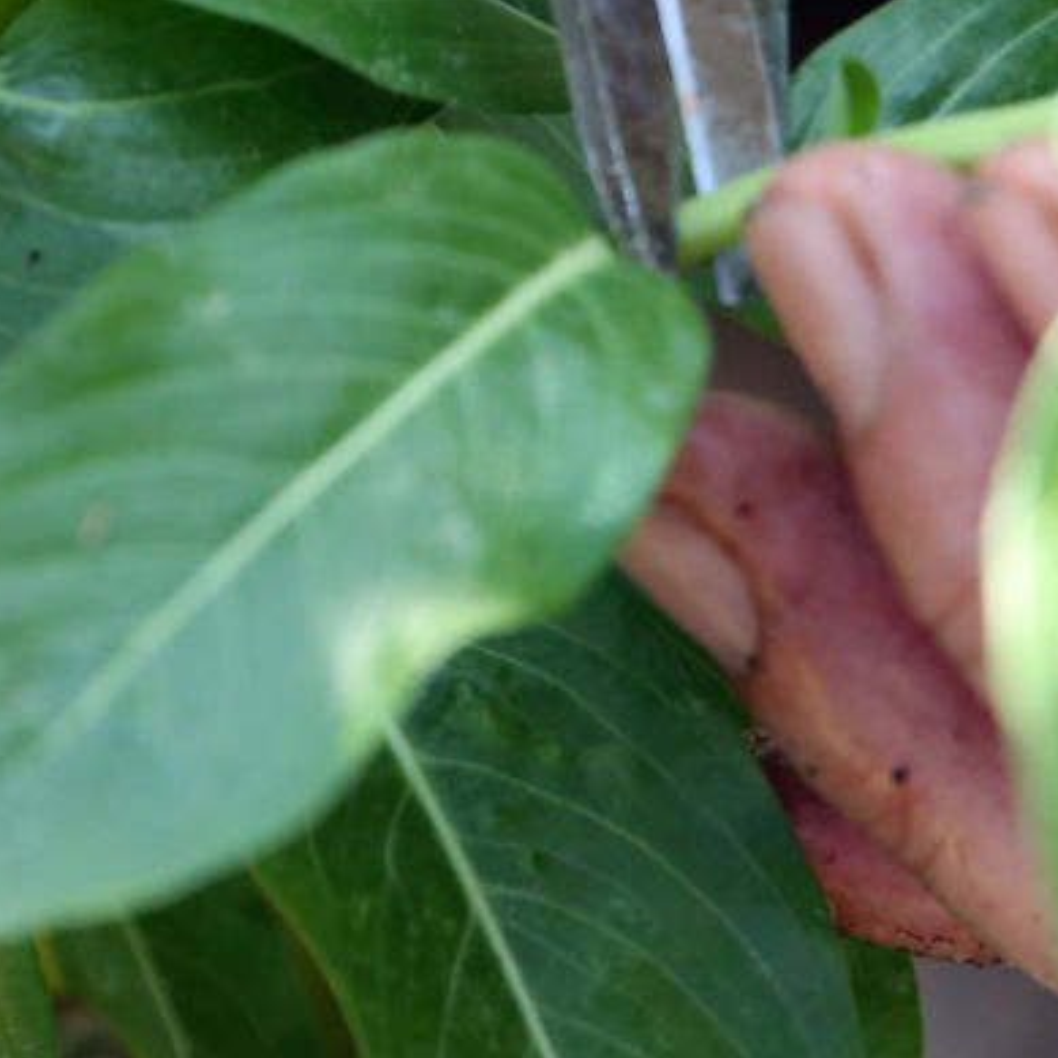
The z-distance from the camera to the plant stem being cut seen at (917, 140) is 236 millimeters.
In camera coordinates, the metal blade seen at (662, 4) has a depth of 260 millimeters.
